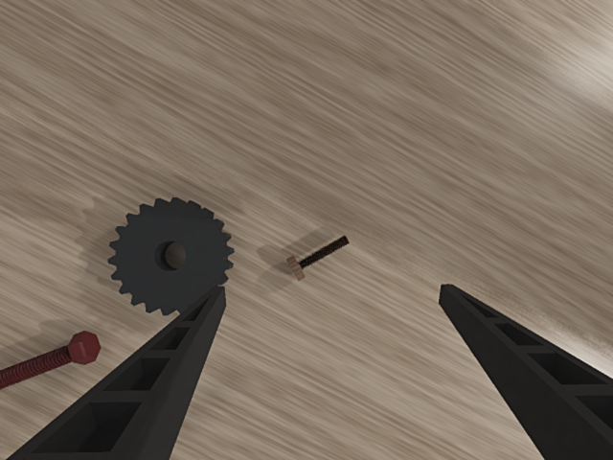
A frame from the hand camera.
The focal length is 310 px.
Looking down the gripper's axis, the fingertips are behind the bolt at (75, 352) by 1.8 cm.
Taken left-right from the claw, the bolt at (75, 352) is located 10.7 cm to the left.
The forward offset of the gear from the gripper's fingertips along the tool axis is 3.5 cm.
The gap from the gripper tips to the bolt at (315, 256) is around 4.4 cm.
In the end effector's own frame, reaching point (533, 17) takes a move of 11.9 cm to the right, 11.2 cm up and 10.7 cm forward.
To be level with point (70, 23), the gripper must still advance 8.3 cm.
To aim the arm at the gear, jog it 7.6 cm to the left and 0.5 cm up.
